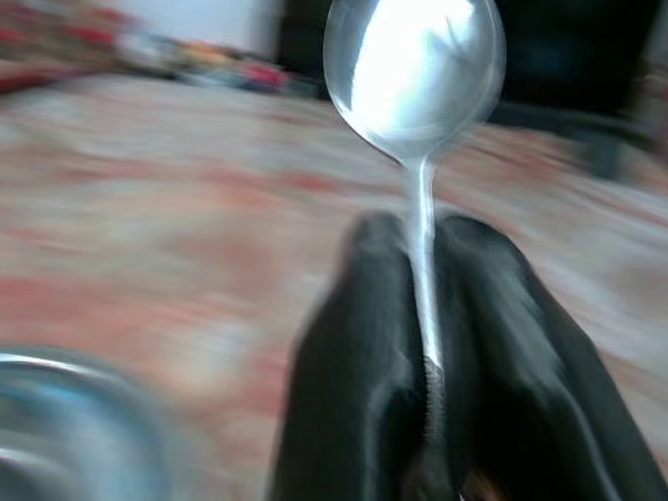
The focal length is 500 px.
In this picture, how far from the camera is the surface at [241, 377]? 23.9 cm
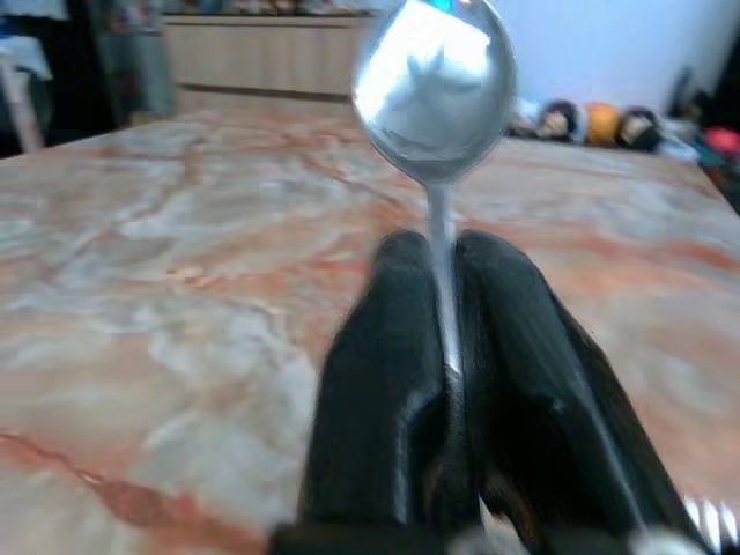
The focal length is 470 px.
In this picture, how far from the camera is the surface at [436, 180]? 11.9 cm
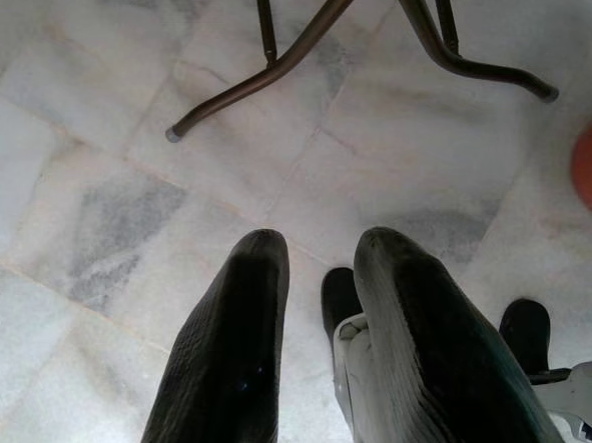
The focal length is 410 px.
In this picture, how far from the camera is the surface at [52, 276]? 66.6 cm
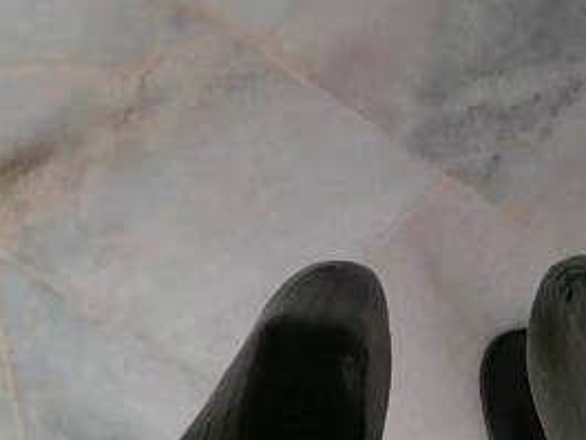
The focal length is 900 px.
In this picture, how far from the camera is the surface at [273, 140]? 67.1 cm
